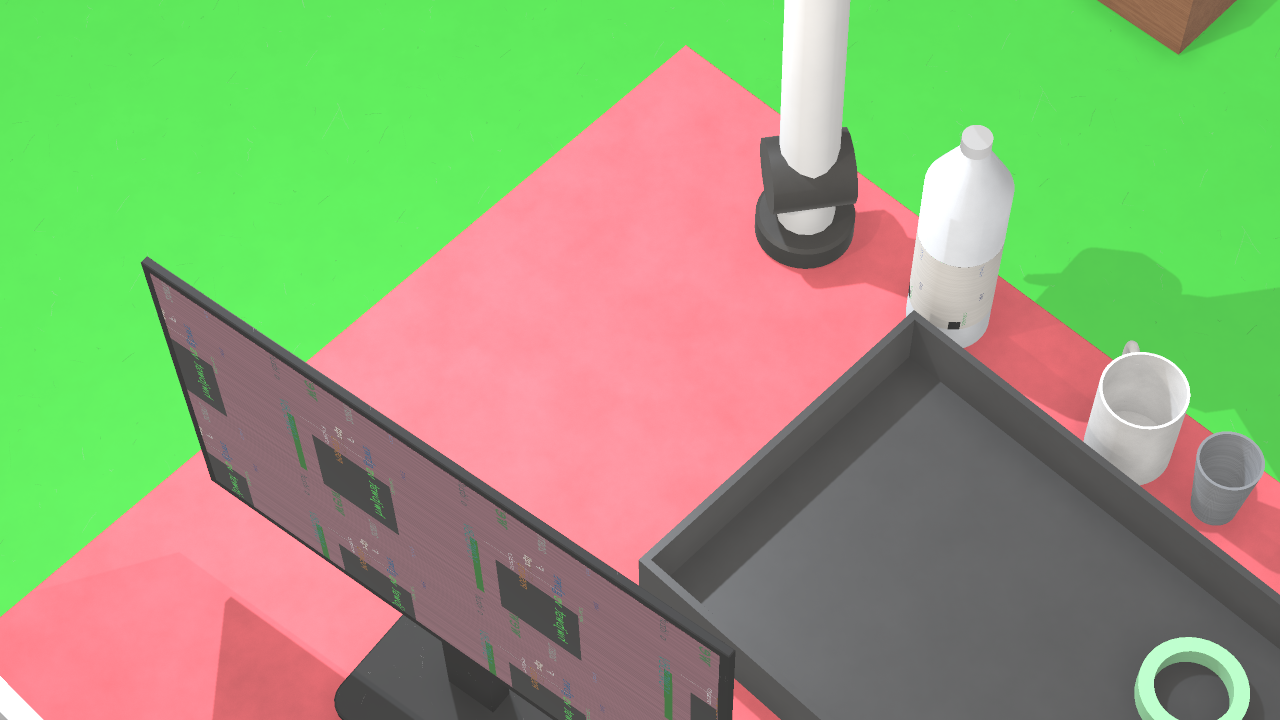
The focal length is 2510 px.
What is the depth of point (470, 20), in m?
3.965
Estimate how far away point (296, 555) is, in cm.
250.5
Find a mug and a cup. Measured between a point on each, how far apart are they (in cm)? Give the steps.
Mug: at (1141, 403), depth ≈ 255.8 cm
Cup: at (1224, 476), depth ≈ 251.3 cm
Gap in the image plane ≈ 10.4 cm
Depth gap = 255.8 − 251.3 = 4.5 cm
Total distance = √(gap in the image plane² + depth gap²) = √(10.4² + 4.5²) = 11.3 cm
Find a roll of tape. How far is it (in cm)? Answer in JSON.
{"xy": [1197, 655], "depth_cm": 241.4}
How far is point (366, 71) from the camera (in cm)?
391.4
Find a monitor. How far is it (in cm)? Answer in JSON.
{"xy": [430, 549], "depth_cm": 214.4}
